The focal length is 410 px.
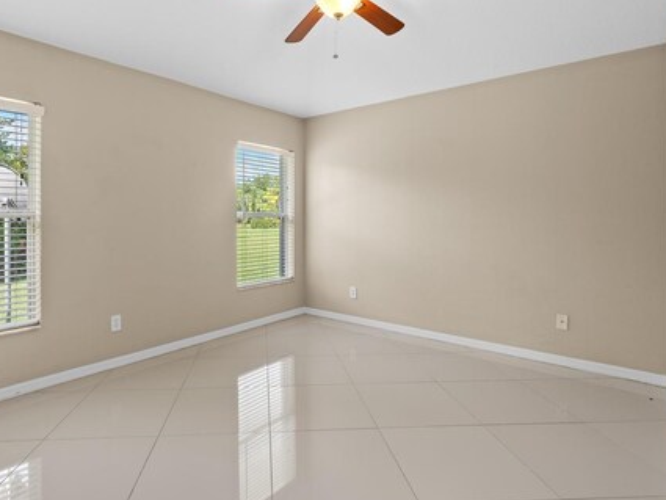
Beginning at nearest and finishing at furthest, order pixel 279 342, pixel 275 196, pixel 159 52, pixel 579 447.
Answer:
pixel 579 447, pixel 159 52, pixel 279 342, pixel 275 196

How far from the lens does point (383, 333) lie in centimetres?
451

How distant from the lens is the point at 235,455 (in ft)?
7.00

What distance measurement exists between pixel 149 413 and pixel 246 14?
8.34 feet

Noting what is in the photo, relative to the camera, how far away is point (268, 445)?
224 cm

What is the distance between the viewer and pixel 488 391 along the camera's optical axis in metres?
3.11

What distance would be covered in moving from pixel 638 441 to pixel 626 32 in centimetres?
254

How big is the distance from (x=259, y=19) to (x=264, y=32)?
7.1 inches

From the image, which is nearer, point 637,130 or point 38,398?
point 38,398

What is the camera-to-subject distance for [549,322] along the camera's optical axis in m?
3.74

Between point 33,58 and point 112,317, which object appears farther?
point 112,317

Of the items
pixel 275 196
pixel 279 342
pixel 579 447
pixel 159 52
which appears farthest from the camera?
pixel 275 196

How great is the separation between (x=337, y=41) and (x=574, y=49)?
1766mm

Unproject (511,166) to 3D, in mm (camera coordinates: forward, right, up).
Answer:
(3784, 1518, 741)

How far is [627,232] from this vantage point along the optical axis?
3.37 metres

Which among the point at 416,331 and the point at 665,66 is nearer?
the point at 665,66

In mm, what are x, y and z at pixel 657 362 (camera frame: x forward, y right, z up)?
(3350, 2277, -785)

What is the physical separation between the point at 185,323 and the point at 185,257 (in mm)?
611

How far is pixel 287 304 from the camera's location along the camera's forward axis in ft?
16.3

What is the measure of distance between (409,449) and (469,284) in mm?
2095

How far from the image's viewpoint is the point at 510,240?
3848 mm

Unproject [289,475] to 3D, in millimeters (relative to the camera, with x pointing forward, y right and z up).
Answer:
(2002, -223, -1047)

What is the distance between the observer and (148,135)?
3324mm
